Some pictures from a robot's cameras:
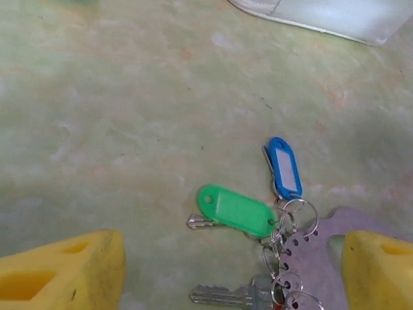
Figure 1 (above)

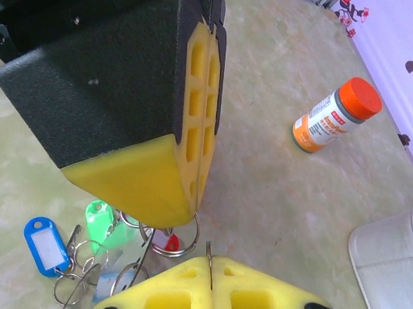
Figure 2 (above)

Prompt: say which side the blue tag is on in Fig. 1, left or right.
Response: right

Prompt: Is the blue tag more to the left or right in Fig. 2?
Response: left

